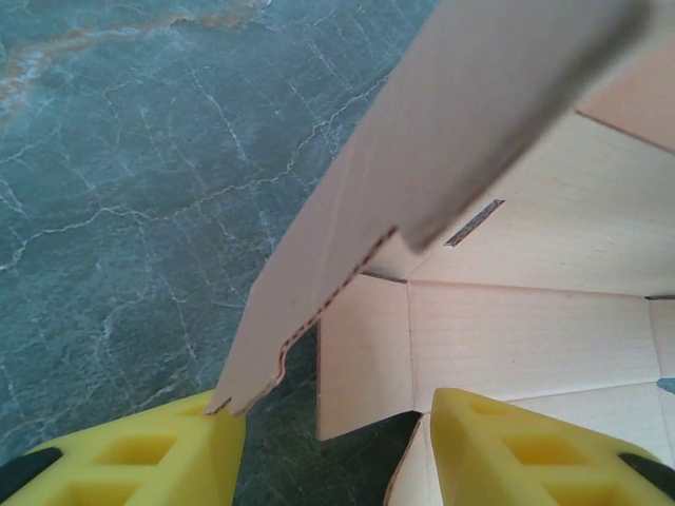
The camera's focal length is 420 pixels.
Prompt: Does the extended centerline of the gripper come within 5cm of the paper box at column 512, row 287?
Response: no

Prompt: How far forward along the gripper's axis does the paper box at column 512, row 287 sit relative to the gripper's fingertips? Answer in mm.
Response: 58mm

